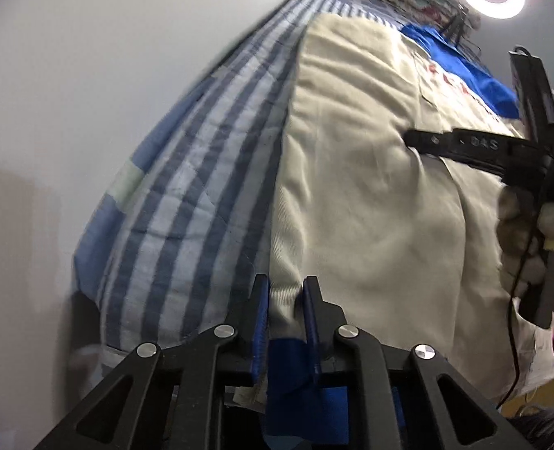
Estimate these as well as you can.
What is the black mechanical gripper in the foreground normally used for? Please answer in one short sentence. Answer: It is normally used for grasping and holding objects.
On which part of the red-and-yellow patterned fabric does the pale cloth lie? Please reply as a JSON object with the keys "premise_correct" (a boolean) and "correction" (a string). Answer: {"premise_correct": false, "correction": "The patterned fabric is blue and white, not red and yellow."}
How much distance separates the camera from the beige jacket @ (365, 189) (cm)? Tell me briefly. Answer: 17.5 cm or so.
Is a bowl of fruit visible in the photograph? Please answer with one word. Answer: No
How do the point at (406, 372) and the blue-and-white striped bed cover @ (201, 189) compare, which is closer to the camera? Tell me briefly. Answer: Closer: the point at (406, 372)
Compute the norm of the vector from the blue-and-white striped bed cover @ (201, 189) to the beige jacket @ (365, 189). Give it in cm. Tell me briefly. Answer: About 11.5 cm apart.
